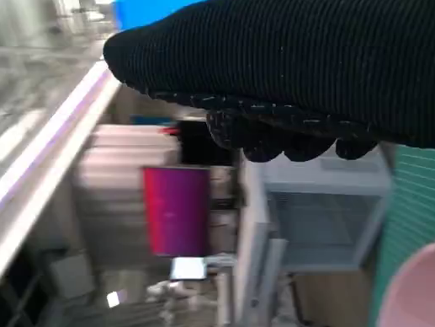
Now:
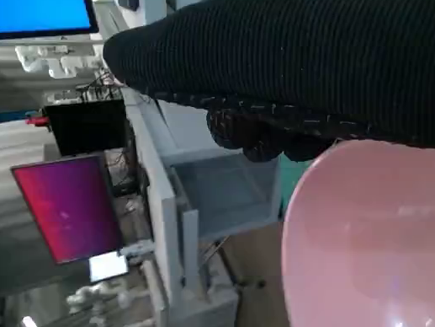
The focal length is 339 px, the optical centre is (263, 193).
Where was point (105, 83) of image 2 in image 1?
hidden
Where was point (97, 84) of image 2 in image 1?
hidden
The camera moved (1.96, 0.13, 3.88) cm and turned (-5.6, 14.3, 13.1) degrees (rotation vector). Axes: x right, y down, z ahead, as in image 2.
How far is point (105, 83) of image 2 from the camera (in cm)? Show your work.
Same point in image 1: hidden, so can't triangulate
Depth ≈ 123.0 cm
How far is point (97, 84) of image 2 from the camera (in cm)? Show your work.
Same point in image 1: hidden, so can't triangulate
Depth ≈ 123.4 cm
